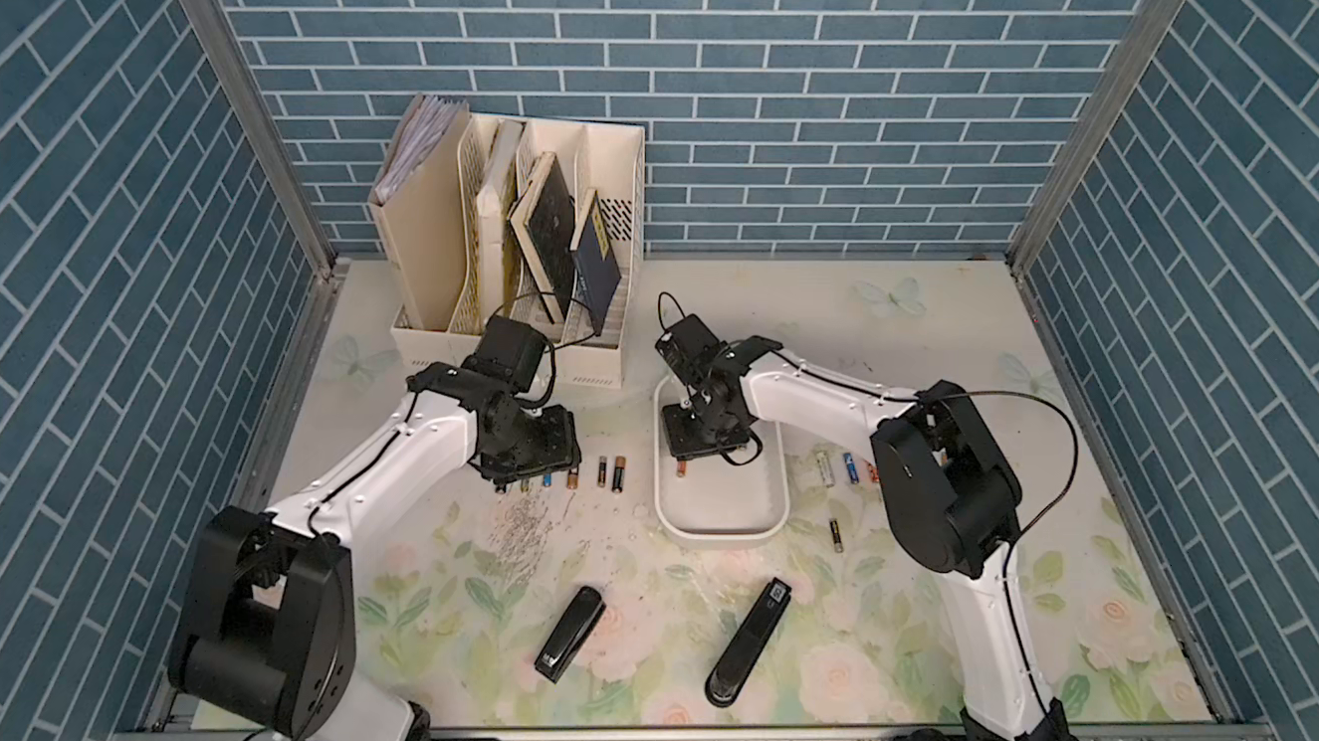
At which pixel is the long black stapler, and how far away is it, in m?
(735, 660), 0.788 m
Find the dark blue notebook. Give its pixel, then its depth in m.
(599, 278), 1.118 m
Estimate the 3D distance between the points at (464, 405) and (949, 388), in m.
0.40
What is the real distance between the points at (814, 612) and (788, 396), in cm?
34.3
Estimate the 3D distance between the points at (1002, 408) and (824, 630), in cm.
45.6
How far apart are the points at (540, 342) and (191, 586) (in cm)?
37.0
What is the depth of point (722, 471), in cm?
98.3
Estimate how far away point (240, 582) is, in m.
0.48
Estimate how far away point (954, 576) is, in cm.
58.2
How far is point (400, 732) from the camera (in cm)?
63.7
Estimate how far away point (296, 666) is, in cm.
43.2
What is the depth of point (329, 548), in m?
0.45
